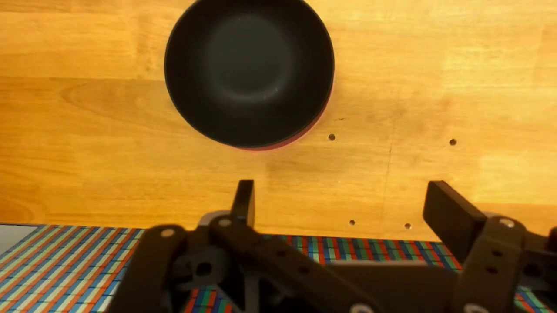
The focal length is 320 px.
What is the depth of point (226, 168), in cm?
44.9
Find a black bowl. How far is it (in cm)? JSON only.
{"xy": [250, 58], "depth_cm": 39.7}
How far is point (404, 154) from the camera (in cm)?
43.3
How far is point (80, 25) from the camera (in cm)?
39.4
